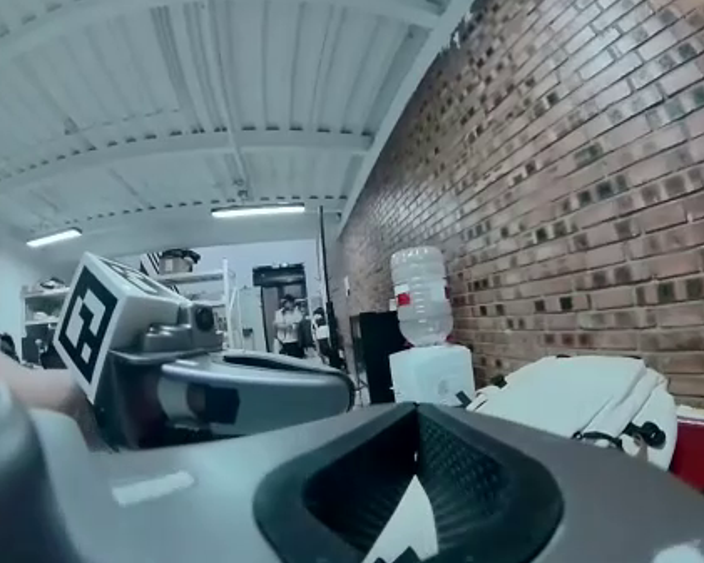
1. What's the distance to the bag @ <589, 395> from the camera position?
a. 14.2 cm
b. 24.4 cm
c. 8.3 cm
b. 24.4 cm
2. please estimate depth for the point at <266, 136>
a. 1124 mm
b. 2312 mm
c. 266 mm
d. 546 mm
b. 2312 mm
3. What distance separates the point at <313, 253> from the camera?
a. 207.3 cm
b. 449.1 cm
b. 449.1 cm
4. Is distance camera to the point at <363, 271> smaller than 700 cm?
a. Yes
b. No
a. Yes
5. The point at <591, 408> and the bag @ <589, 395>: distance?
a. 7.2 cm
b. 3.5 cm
b. 3.5 cm
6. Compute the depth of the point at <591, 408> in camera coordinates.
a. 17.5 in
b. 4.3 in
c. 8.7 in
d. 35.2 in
c. 8.7 in
